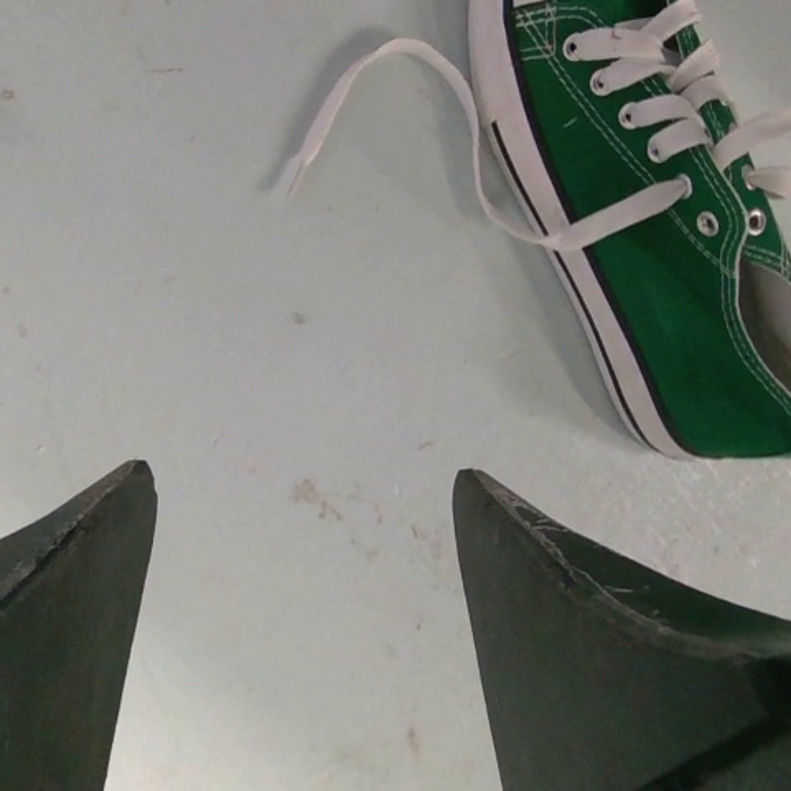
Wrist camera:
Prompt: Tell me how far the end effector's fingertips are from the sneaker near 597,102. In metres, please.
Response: It measures 0.22 m.

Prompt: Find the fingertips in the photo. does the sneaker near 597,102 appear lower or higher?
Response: In the photo, the sneaker near 597,102 appears higher than the fingertips.

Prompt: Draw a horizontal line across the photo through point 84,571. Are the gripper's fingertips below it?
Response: No.

